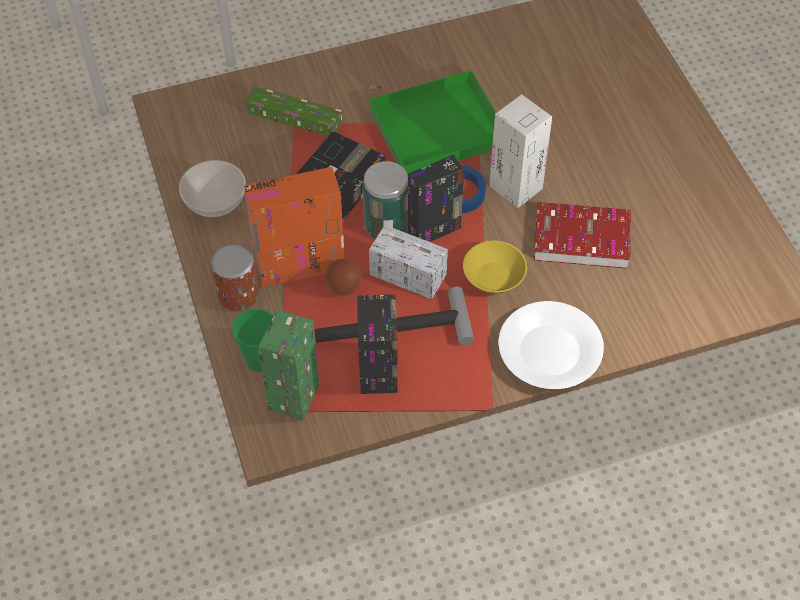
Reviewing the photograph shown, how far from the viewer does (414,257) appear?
7.722 feet

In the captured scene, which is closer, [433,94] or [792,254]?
[792,254]

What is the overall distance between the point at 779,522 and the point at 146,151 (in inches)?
73.38

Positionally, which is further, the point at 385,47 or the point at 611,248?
the point at 385,47

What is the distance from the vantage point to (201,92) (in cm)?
269.8

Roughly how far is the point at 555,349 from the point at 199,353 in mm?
1123

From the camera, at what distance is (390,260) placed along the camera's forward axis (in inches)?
92.92

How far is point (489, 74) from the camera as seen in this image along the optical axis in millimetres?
2725

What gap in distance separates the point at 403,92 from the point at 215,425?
0.917 m

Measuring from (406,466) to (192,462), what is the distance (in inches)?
19.14

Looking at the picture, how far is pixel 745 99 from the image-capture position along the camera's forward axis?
3633mm

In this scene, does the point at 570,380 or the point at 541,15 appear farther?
the point at 541,15

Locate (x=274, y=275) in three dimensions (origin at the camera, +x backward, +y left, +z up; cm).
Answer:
(-239.2, 22.8, 4.4)

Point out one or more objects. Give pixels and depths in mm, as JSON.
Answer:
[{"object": "ball", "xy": [343, 277], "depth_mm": 2352}]

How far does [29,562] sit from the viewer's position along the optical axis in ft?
9.370

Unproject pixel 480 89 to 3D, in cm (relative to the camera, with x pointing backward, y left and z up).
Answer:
(-266.4, -16.3, 42.5)

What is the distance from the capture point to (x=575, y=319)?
2356 mm

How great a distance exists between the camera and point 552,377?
229.7cm
